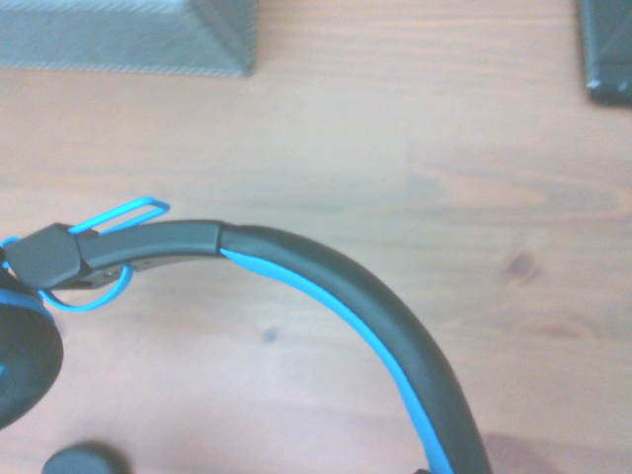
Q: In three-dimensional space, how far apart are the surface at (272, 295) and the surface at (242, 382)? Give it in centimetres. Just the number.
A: 4.0
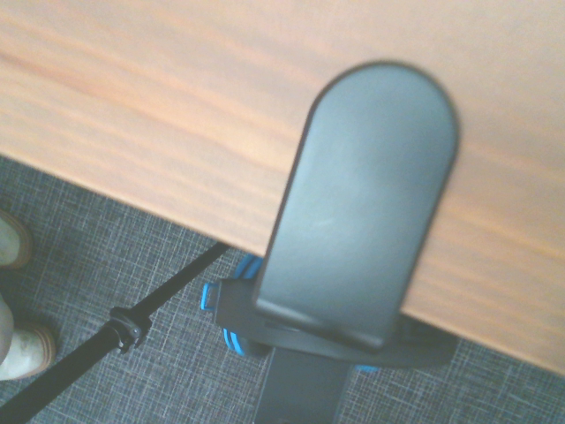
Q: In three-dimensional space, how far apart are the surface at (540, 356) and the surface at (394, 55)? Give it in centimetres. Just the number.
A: 9.1
